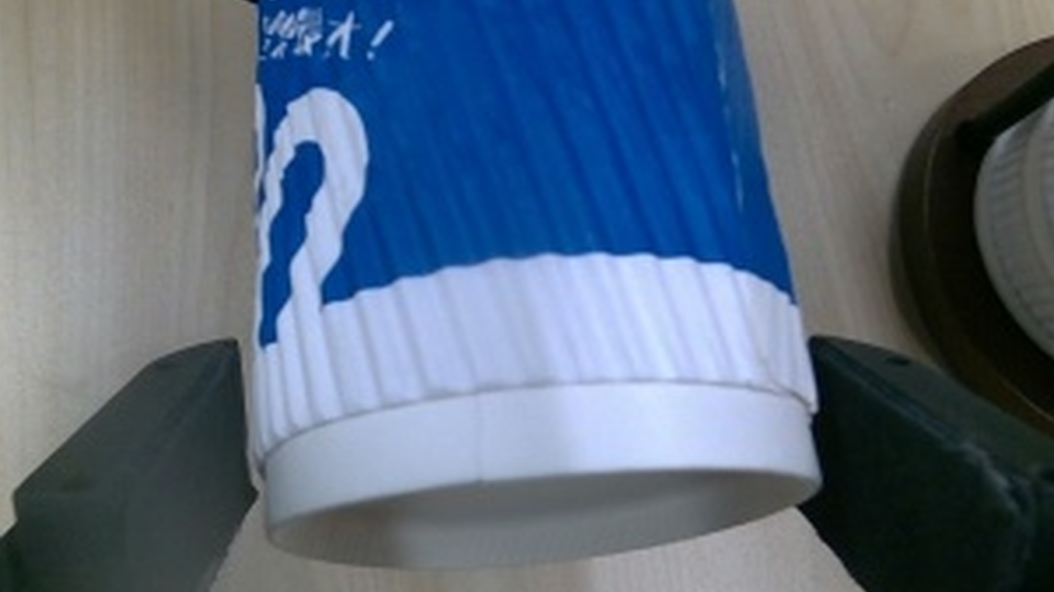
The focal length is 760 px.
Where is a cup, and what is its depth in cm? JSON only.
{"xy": [537, 397], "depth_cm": 5.8}
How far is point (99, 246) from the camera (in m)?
0.185
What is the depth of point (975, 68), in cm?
19.5
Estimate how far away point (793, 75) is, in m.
0.195
